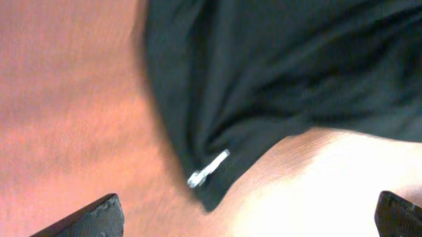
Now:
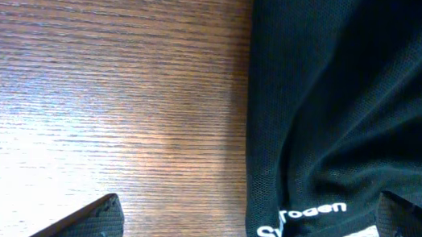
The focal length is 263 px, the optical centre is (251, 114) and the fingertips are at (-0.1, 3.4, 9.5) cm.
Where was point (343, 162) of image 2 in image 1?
[215, 137]
